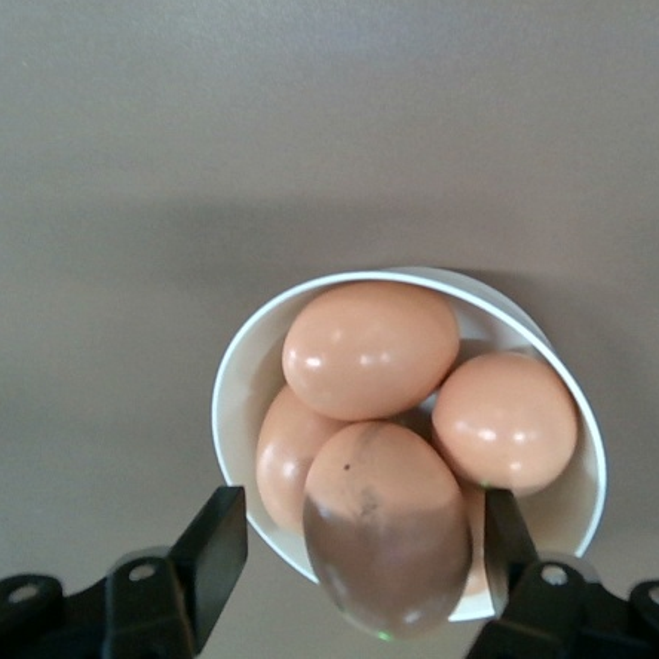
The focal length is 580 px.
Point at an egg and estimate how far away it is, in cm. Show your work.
Pixel: (385, 524)
Opposite edges: (303, 530), (469, 530)
Apparent span = 469 − 303 = 166 px
Physical span ≈ 4.3 cm
Depth = focal length × physical span / apparent span = 580 × 4.3 / 166 = 15.0 cm
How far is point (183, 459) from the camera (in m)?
0.258
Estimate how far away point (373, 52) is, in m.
0.178
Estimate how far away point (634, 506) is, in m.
0.207
